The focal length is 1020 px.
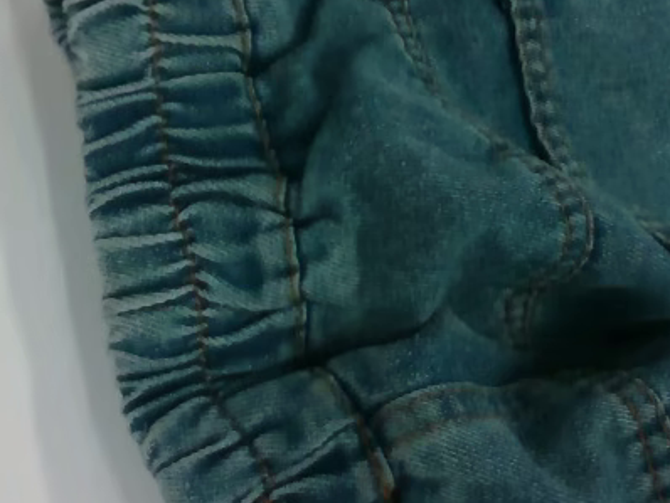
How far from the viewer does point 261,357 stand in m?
0.228

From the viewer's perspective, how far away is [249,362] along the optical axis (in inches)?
8.93

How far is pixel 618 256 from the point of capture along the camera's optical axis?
25.2 cm

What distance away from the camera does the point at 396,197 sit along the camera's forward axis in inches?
9.50

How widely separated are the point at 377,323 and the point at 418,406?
2.1cm

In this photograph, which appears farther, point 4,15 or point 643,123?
point 643,123

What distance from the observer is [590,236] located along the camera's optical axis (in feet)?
0.817

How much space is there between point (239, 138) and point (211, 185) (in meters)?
0.014

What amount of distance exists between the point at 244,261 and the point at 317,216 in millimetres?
21

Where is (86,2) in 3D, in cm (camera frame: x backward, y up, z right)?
(-22.9, 5.6, -5.5)

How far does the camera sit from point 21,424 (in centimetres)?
20.8

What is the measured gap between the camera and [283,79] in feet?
0.805

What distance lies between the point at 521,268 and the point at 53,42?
0.400 ft

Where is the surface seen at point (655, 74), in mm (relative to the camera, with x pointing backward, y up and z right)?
(-314, 54, 97)

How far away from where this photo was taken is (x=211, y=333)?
0.735 ft

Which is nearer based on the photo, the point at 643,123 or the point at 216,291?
the point at 216,291

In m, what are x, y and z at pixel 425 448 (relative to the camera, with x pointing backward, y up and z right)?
(-0.224, -0.043, 0.020)

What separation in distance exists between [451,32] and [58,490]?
0.511 feet

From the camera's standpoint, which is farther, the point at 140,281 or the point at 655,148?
the point at 655,148

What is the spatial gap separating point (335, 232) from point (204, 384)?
46mm

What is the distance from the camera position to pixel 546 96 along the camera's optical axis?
291 millimetres
